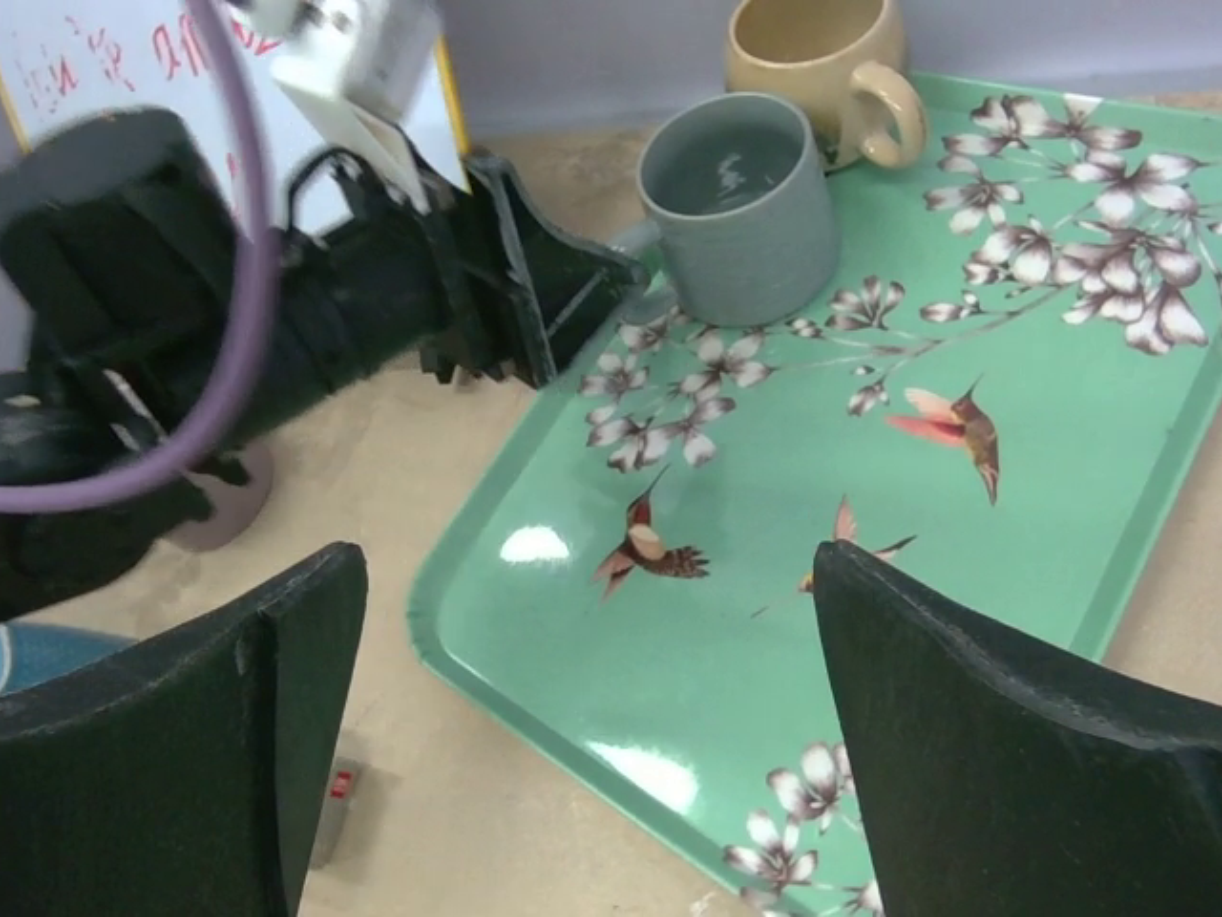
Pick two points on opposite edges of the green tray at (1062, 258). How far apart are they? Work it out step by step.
Real span ~ 45.2 cm
Opposite edges: (615, 805), (1128, 104)
Span in pixels = sqrt((1128 - 615)**2 + (805 - 104)**2) = 869 px
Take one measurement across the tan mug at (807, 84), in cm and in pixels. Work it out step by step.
Real span ~ 9.6 cm
Opposite edges: (726, 84), (911, 84)
Span in pixels = 911 - 726 = 185 px
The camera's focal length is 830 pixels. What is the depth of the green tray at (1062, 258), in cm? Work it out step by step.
Distance from the camera = focal length * real span / span in pixels = 830 * 45.2 / 869 = 43.2 cm
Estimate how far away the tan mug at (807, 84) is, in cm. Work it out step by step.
Distance from the camera = focal length * real span / span in pixels = 830 * 9.6 / 185 = 43.1 cm
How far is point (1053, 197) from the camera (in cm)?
44.4
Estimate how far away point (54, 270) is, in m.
0.23
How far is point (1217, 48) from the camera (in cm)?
46.2
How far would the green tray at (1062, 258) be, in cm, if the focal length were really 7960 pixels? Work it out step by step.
Distance from the camera = focal length * real span / span in pixels = 7960 * 45.2 / 869 = 414.0 cm
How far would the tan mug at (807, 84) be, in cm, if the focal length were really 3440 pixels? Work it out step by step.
Distance from the camera = focal length * real span / span in pixels = 3440 * 9.6 / 185 = 178.5 cm
